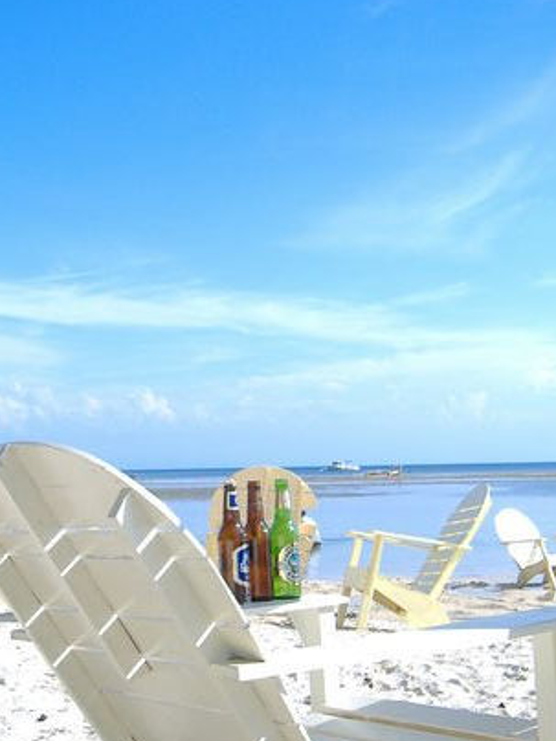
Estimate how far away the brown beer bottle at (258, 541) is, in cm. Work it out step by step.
Edges: (253, 481), (262, 601)
Physical size ≈ 29.1 cm
Apparent size = √((262 − 253)² + (601 − 481)²) = 120 px
Focal length ≈ 1000 px
Depth = focal length × physical size / apparent size = 1000 × 29.1 / 120 = 242.5 cm
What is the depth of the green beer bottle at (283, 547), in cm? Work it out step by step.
Edges: (282, 479), (287, 601)
Physical size ≈ 29.2 cm
Apparent size = √((287 − 282)² + (601 − 479)²) = 122 px
Depth = focal length × physical size / apparent size = 1000 × 29.2 / 122 = 239.3 cm
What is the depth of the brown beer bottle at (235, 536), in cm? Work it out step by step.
Edges: (232, 482), (234, 597)
Physical size ≈ 27.9 cm
Apparent size = √((234 − 232)² + (597 − 482)²) = 115 px
Depth = focal length × physical size / apparent size = 1000 × 27.9 / 115 = 242.6 cm
